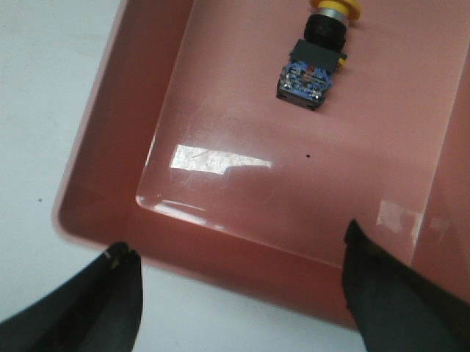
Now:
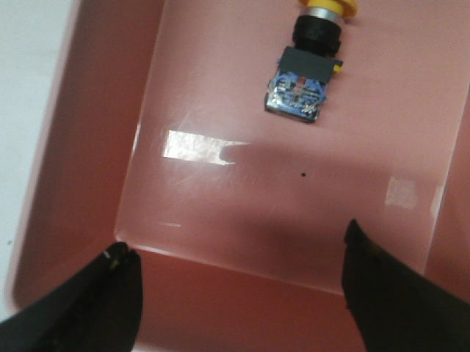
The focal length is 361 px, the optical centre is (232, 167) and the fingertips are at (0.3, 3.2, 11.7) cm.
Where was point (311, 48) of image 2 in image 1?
[319, 43]
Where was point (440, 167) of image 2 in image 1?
[431, 158]
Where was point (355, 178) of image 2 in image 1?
[355, 162]
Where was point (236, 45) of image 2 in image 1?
[254, 39]
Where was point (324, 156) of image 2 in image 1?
[327, 140]
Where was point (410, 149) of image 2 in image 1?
[404, 140]
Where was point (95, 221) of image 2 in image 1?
[120, 185]
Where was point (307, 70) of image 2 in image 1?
[316, 60]
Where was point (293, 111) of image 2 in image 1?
[302, 95]
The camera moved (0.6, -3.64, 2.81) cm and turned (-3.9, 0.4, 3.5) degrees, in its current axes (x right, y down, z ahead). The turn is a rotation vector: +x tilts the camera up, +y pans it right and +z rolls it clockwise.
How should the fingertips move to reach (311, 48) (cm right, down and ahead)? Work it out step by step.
Match in image 1: (319, 43)
Lens distortion: small
With the camera's turn undone = (319, 43) rotated by (3.9, -0.4, -3.5) degrees = (310, 10)
Disparity in y = 10 − 48 = -38 px
Pixels from centre = 10 − 167 = -157 px
Depth = (focal length × move down − pixels from centre × move ahead) / disparity = (361 × (-3.64) − (-157) × 2.81) / (-38) = (-1314.04 − (-441.17)) / (-38) = -872.87 / (-38) = 23.0 cm
Right of the camera = (x − centre x) × depth / focal length = (311 − 232) × 23.0 / 361 = 5.0 cm
Down from the camera = (y − centre y) × depth / focal length = (48 − 167) × 23.0 / 361 = -7.6 cm
Offset = (right, down, depth) − fingertips = (5.0, -7.6, 23.0) − (0.3, 3.2, 11.7) = (4.7, -10.8, 11.3) cm
Between the fingers? no
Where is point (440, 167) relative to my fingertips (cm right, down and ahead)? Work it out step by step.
Match in image 1: (431, 158)
Lens distortion: small
With the camera's turn undone = (431, 158) rotated by (3.9, -0.4, -3.5) degrees = (427, 121)
Disparity in y = 121 − 167 = -46 px
Pixels from centre = 121 − 167 = -46 px
Depth = (focal length × move down − pixels from centre × move ahead) / disparity = (361 × (-3.64) − (-46) × 2.81) / (-46) = (-1314.04 − (-129.26)) / (-46) = -1184.78 / (-46) = 25.8 cm
Right of the camera = (x − centre x) × depth / focal length = (440 − 232) × 25.8 / 361 = 14.9 cm
Down from the camera = (y − centre y) × depth / focal length = (167 − 167) × 25.8 / 361 = 0.0 cm
Offset = (right, down, depth) − fingertips = (14.9, 0.0, 25.8) − (0.3, 3.2, 11.7) = (14.6, -3.2, 14.1) cm
Between the fingers? no
